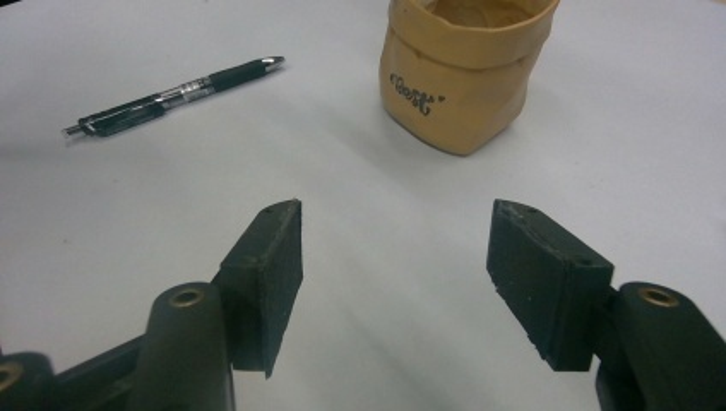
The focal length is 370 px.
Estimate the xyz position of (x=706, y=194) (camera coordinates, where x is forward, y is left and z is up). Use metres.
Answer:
(0.186, -0.173, 0.005)

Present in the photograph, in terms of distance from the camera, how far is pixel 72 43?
1.008 ft

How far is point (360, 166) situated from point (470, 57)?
82 mm

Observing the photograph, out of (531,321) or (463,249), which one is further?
(463,249)

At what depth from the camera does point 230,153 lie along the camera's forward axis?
223 millimetres

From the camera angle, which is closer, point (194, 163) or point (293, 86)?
point (194, 163)

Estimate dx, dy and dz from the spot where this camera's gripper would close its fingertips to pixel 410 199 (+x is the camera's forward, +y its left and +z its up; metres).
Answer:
(0.083, -0.016, 0.009)

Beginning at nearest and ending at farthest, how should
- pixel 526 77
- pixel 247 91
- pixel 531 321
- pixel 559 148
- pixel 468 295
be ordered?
pixel 531 321
pixel 468 295
pixel 526 77
pixel 559 148
pixel 247 91

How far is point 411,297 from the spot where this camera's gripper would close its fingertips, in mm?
64

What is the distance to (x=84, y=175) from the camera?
21.9cm

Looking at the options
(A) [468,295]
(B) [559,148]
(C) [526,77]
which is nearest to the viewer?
(A) [468,295]

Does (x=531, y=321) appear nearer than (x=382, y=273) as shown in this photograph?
Yes

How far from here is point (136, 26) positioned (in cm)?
31.8

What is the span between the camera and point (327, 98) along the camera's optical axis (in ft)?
0.816

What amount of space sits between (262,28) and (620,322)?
32.2cm

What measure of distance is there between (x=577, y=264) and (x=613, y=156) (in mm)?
173

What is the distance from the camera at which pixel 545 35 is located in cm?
16.5

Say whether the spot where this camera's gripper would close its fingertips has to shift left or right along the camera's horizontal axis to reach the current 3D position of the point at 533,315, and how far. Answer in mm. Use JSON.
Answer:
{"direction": "right", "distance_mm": 28}

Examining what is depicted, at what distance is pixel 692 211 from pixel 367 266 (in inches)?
6.37

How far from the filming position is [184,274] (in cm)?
17.7

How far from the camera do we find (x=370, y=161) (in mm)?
213

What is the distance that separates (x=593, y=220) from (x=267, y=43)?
25.7 cm

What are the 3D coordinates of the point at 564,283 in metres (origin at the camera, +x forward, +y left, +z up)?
(0.070, -0.038, -0.015)

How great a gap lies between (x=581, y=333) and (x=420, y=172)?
0.143m

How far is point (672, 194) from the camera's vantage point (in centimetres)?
18.8

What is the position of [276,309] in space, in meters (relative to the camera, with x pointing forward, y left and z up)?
(0.077, 0.018, -0.022)

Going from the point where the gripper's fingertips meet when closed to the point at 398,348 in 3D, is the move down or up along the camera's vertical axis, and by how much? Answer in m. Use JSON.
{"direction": "down", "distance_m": 0.052}
